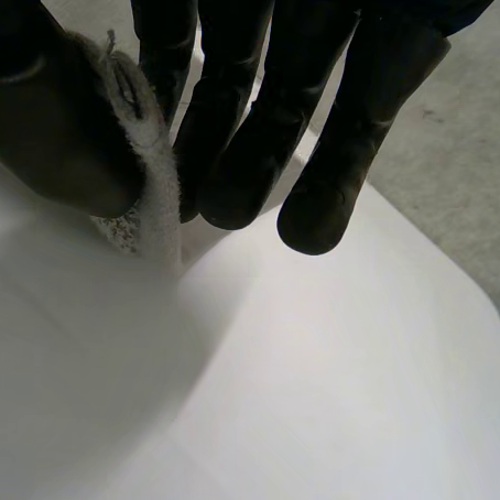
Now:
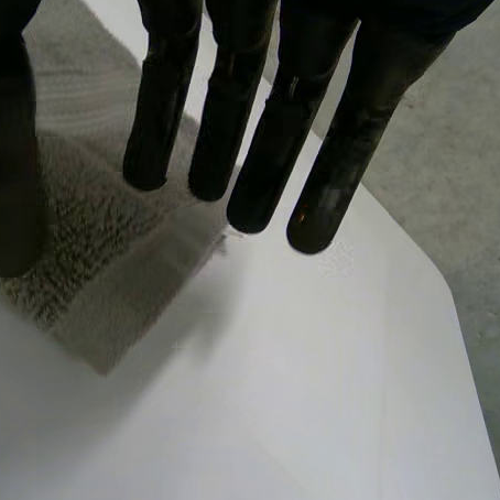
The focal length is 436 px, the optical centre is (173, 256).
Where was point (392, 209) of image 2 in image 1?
[426, 228]
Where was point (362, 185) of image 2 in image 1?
[391, 205]
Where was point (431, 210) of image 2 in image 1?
[469, 228]
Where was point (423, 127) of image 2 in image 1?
[455, 141]
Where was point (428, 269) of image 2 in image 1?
[472, 291]
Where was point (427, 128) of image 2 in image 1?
[460, 142]
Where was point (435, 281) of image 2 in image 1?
[480, 304]
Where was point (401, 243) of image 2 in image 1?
[440, 267]
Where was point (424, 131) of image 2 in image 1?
[456, 146]
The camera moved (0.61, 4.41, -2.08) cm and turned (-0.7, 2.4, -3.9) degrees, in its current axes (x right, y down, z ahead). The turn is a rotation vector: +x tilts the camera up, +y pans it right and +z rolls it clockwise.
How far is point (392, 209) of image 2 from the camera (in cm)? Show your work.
In image 1: (426, 228)
Lens distortion: small
Without the rotation = (426, 228) rotated by (0.7, -2.4, 3.9) degrees = (404, 240)
Parallax in y = 240 - 209 = 31 px
Pixels from centre = 240 - 256 = -16 px
Depth = (focal length × move down - pixels from centre × move ahead) / parallax = (436 × 4.41 - (-16) × (-2.08)) / 31 = (1922.76 - 33.28) / 31 = 1889.48 / 31 = 61.0 cm
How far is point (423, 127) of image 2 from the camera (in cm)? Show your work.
In image 1: (455, 141)
Lens distortion: small
Without the rotation = (455, 141) rotated by (0.7, -2.4, 3.9) degrees = (438, 157)
Parallax in y = 157 - 127 = 30 px
Pixels from centre = 157 - 256 = -99 px
Depth = (focal length × move down - pixels from centre × move ahead) / parallax = (436 × 4.41 - (-99) × (-2.08)) / 30 = (1922.76 - 205.92) / 30 = 1716.84 / 30 = 57.2 cm
